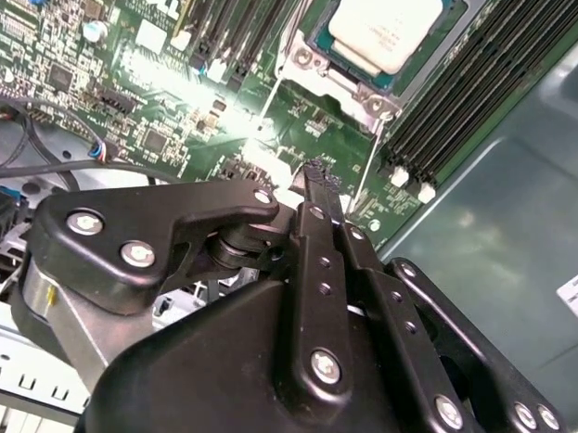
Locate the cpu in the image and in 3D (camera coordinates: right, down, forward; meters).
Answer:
(387, 27), at (0.047, -0.091, 0.175)

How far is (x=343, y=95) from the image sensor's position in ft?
0.631

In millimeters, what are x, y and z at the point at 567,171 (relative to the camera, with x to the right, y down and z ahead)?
(121, -20, 160)

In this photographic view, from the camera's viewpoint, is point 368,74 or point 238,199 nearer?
point 238,199

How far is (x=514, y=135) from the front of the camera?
197 mm

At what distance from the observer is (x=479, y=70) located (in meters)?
0.191

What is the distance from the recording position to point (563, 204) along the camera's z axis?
154mm

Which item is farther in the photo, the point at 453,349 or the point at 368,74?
the point at 368,74

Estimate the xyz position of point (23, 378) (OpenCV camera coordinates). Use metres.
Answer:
(-0.152, 0.093, 0.207)

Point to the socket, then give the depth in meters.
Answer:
(309, 63), 0.186 meters

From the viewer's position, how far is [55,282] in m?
0.068

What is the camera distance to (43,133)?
22.7cm

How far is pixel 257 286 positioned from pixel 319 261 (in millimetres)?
18

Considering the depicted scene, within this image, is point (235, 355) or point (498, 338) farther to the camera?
point (498, 338)

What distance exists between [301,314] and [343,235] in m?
0.056

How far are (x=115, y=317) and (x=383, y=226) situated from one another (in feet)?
0.666

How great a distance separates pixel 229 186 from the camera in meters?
0.111

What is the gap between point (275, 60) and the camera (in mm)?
192

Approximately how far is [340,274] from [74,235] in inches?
2.35
